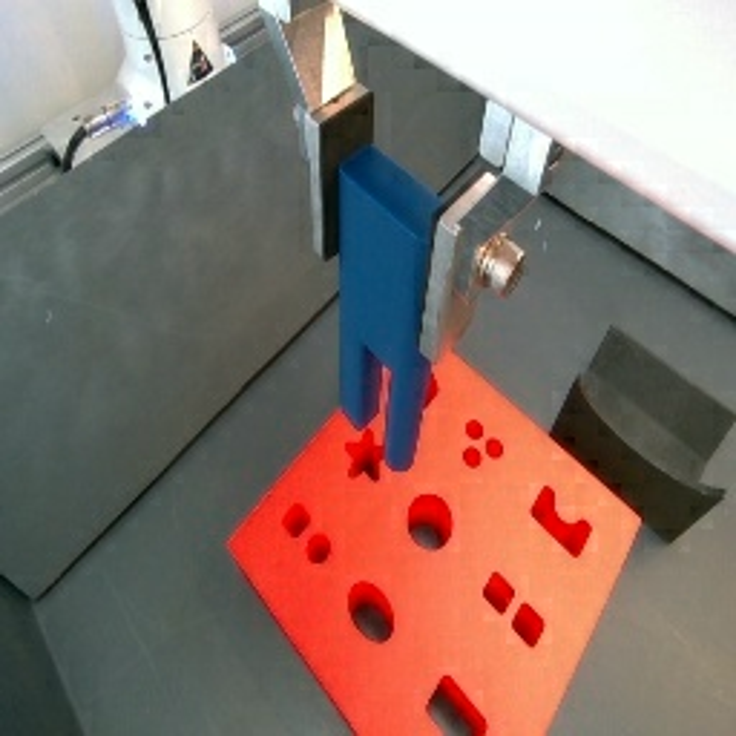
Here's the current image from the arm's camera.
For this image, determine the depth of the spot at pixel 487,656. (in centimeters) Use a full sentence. Looking through the camera, the spot at pixel 487,656 is about 30.6 cm away.
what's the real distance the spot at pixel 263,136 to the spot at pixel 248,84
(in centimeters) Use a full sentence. The spot at pixel 248,84 lies at a distance from the spot at pixel 263,136 of about 3.9 cm.
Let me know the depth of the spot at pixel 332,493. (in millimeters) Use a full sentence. The distance between the lens and the spot at pixel 332,493 is 363 mm.
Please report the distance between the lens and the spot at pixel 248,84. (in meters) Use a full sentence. The camera is separated from the spot at pixel 248,84 by 0.452 m.
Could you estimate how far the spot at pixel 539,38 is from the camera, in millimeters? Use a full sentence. The estimated depth of the spot at pixel 539,38 from the camera is 69 mm.
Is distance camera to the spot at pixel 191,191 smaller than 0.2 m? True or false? false
